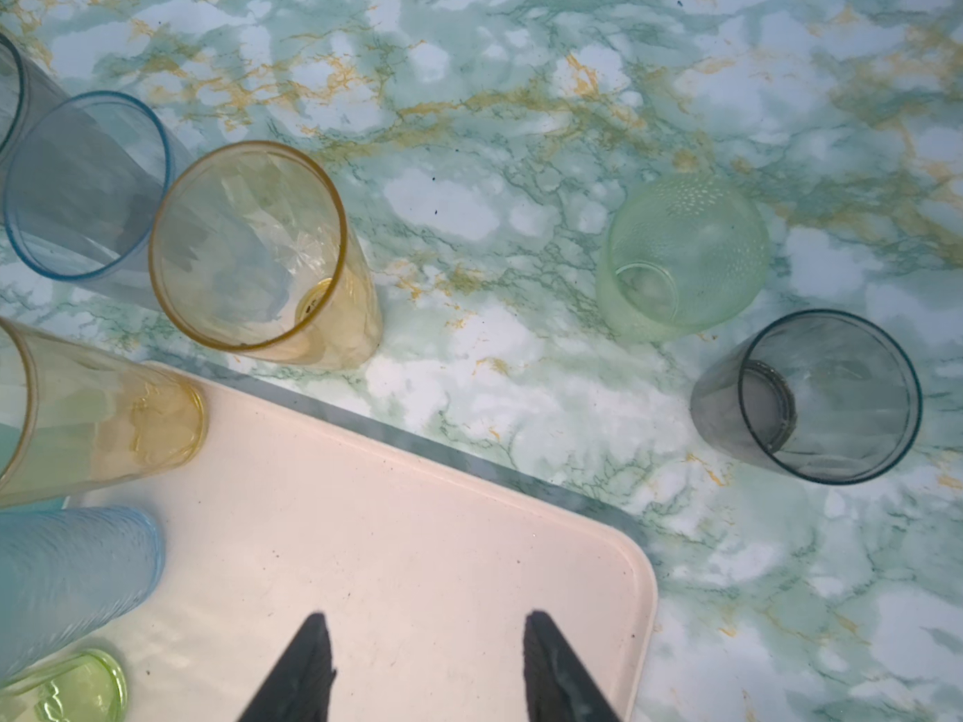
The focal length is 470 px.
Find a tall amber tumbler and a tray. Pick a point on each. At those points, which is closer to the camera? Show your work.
Tall amber tumbler: at (48, 416), depth ≈ 19.6 cm
Tray: at (307, 517), depth ≈ 31.0 cm
Comparison: 19.6 < 31.0
Answer: tall amber tumbler
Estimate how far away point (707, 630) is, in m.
0.269
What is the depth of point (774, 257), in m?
0.297
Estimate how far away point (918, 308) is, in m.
0.281
